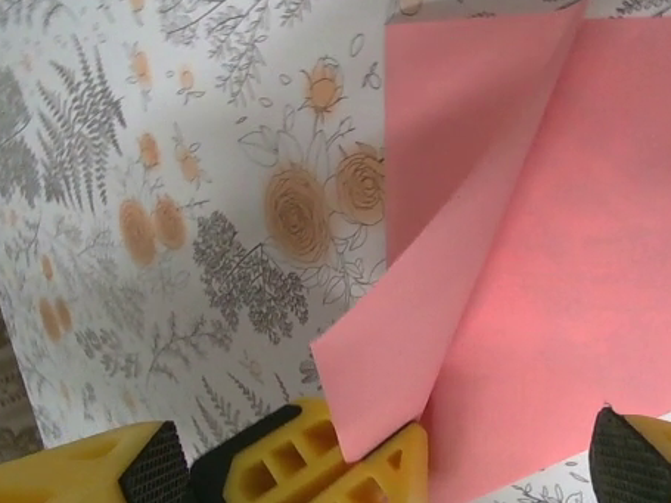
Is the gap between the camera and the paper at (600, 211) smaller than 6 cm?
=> no
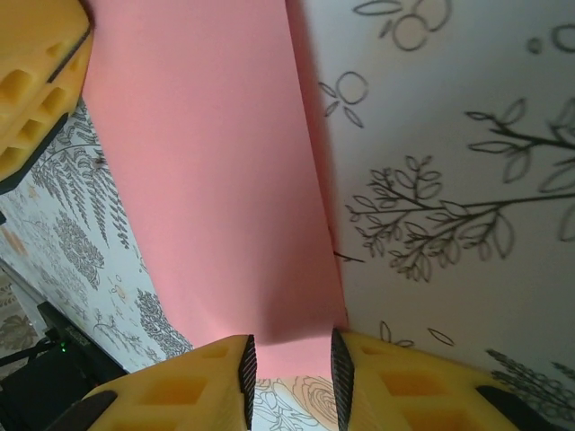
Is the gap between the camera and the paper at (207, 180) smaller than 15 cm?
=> yes
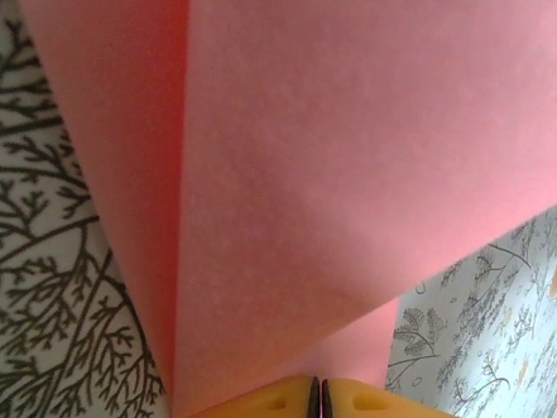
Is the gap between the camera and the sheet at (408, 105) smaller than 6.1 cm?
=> no
